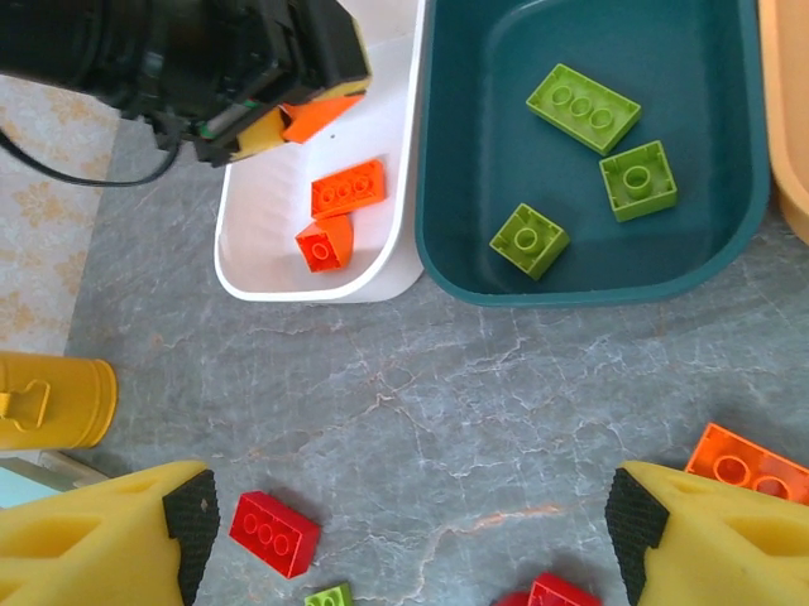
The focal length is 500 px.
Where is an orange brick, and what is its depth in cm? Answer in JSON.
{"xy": [349, 190], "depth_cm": 37.6}
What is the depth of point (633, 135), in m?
0.290
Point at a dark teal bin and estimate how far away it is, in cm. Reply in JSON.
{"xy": [684, 57], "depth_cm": 28.5}
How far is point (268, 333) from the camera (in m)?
0.409
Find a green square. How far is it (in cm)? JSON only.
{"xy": [638, 179], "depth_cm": 26.9}
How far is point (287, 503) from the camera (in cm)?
36.3
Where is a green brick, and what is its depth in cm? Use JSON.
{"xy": [594, 114], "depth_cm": 29.1}
